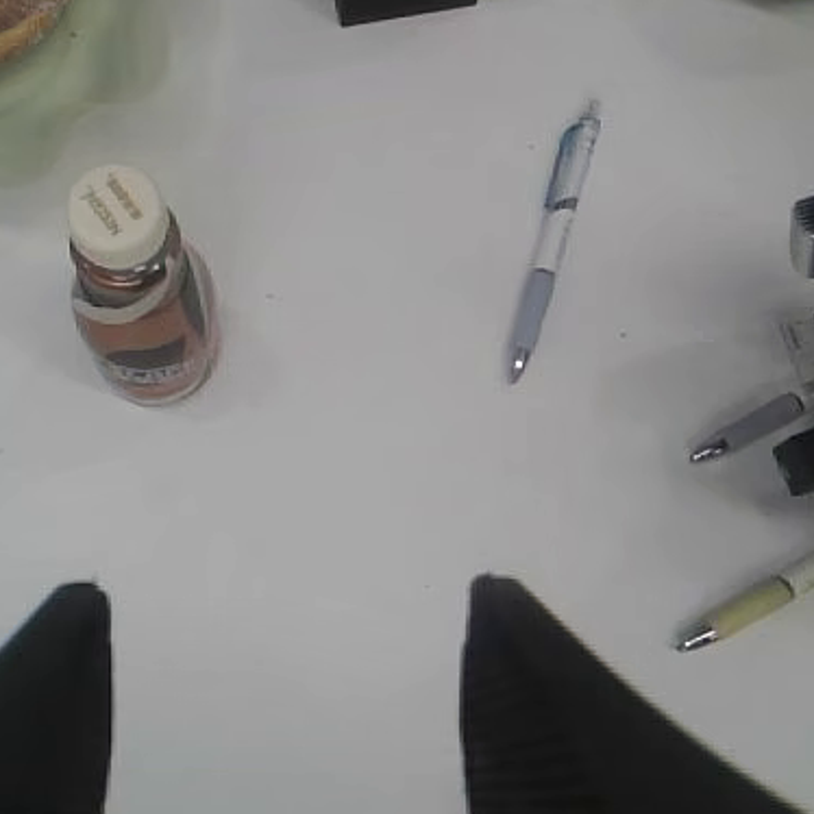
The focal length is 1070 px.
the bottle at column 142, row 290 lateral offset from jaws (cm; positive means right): -4.7
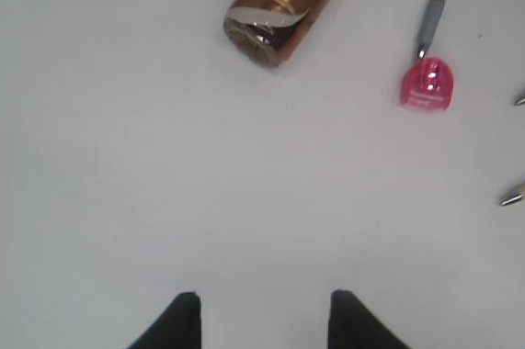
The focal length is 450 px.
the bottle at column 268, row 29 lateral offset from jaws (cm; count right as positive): 0.4
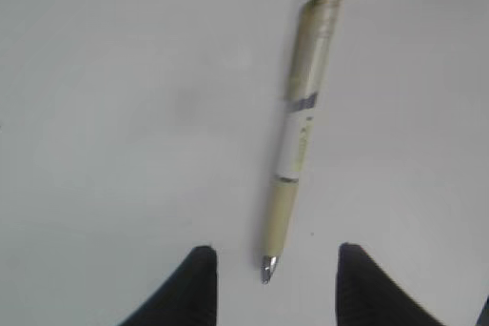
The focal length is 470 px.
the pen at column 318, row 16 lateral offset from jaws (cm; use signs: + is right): 1.8
